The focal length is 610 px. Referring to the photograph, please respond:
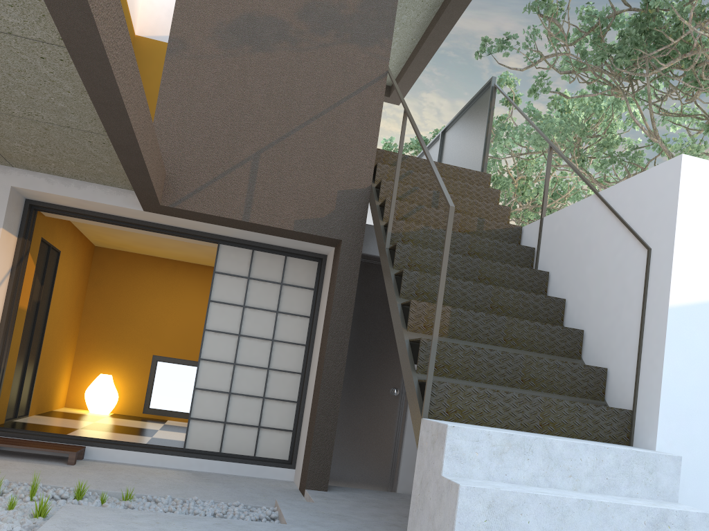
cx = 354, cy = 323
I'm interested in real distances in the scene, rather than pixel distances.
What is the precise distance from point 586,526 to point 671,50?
17.0ft

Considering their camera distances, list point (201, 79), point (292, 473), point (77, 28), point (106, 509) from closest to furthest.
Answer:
1. point (77, 28)
2. point (106, 509)
3. point (201, 79)
4. point (292, 473)

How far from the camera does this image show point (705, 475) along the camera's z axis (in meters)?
3.02

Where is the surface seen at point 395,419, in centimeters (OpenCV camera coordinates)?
(35, 84, 533)

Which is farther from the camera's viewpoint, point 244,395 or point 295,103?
point 244,395

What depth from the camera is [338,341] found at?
484 cm

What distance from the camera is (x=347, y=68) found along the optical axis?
502 cm

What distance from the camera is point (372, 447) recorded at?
5268 mm

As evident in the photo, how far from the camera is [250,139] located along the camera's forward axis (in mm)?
4802

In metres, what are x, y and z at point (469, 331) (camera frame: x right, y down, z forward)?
(0.66, 0.05, 3.54)

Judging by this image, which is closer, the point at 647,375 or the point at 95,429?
the point at 647,375

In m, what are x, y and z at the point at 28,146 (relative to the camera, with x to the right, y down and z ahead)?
(-2.21, -1.20, 4.13)

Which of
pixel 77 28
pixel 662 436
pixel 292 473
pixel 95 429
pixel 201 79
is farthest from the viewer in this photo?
pixel 95 429

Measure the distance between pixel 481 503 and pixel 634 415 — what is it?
4.08ft

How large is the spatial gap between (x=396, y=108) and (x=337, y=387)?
14.8m

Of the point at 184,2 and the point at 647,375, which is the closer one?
the point at 647,375

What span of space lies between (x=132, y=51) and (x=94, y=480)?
2.83 metres

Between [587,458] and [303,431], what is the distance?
2.96 metres

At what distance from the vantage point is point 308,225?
485 cm

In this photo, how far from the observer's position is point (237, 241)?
212 inches

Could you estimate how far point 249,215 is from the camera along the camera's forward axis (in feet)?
15.6

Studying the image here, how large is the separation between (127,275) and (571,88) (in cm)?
1477

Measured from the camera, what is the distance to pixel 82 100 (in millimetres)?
3241
